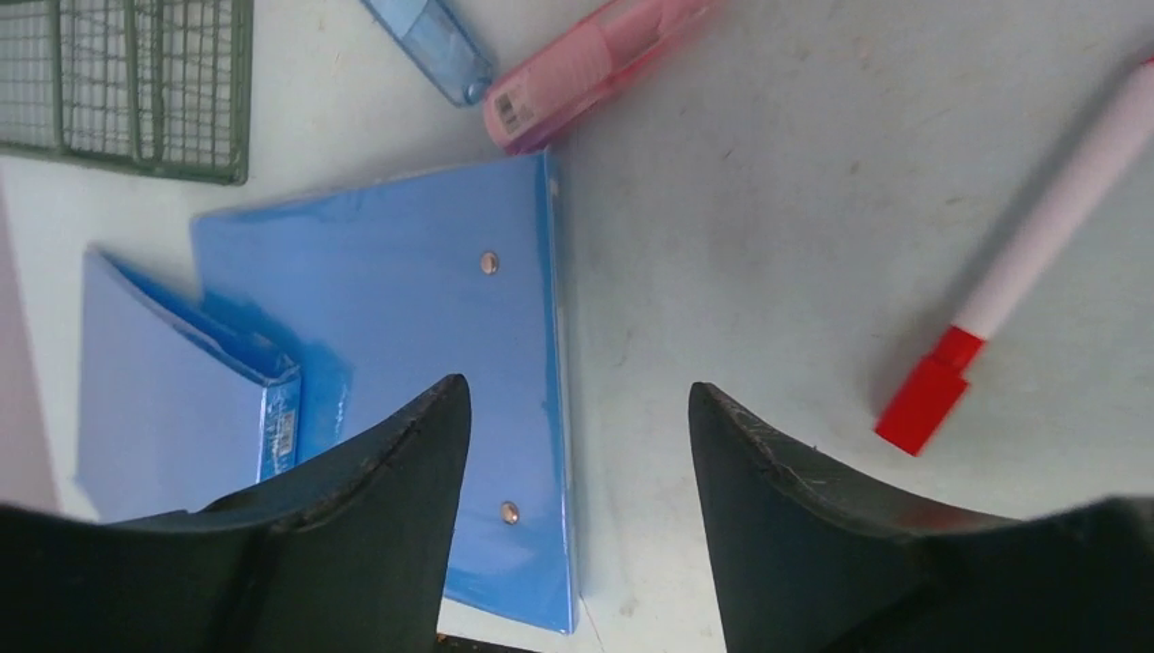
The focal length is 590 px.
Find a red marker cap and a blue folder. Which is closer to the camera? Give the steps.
Red marker cap: at (935, 387), depth ~ 14.6 cm
Blue folder: at (391, 278), depth ~ 23.0 cm
Compare the depths: 14.6 < 23.0
Closer: red marker cap
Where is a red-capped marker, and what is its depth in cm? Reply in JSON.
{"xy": [1116, 142], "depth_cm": 12.9}
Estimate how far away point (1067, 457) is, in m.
0.14
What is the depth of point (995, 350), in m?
0.15
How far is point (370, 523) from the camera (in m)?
0.08
